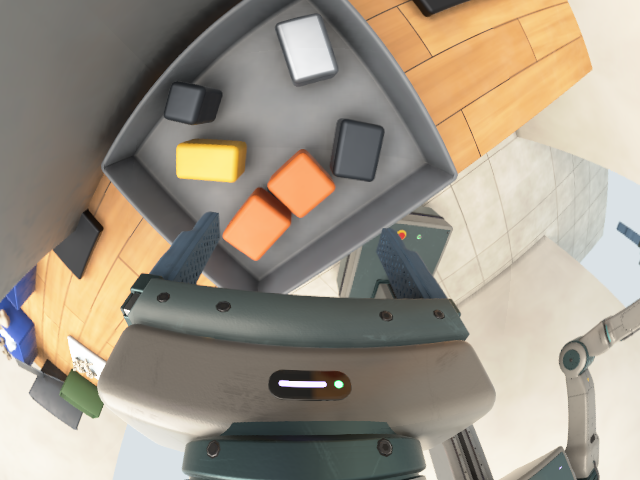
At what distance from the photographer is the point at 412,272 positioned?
0.397 ft

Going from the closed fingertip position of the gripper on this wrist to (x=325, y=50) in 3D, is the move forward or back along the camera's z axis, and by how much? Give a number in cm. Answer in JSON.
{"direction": "forward", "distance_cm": 6.7}

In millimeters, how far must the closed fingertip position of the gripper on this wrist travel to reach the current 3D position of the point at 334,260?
181

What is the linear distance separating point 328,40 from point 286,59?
0.185ft

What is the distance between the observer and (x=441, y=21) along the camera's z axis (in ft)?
0.80

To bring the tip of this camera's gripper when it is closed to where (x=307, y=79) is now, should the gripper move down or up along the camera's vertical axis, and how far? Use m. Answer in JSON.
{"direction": "up", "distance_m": 0.188}

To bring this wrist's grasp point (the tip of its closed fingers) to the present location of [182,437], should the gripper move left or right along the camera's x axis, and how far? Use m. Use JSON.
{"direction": "left", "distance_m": 0.019}

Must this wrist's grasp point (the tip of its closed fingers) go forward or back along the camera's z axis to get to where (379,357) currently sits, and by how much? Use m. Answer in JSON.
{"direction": "back", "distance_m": 0.105}

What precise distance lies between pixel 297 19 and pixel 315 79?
0.278ft

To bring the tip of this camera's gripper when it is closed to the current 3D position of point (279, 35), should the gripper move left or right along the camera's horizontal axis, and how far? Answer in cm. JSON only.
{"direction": "left", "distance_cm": 3.5}

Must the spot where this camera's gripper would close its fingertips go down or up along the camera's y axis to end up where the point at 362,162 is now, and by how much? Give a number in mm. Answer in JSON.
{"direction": "up", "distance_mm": 96}

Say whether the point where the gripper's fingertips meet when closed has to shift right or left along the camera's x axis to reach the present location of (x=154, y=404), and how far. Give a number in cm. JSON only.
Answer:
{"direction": "left", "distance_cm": 2.3}

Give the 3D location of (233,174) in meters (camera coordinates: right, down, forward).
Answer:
(-0.110, -0.083, 0.290)

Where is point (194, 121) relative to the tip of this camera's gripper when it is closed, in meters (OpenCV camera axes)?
(-0.133, -0.133, 0.073)

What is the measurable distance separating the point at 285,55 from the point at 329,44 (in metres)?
0.06

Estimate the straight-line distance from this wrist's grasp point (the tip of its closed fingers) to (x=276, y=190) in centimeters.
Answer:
16.9

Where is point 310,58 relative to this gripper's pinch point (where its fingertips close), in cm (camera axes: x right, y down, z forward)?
(0.2, -21.0, 7.1)

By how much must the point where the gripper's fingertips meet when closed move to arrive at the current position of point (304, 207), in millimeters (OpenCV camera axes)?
(-8, -39, 167)

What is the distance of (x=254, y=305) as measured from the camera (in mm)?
70

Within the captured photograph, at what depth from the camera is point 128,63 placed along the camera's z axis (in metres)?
0.16
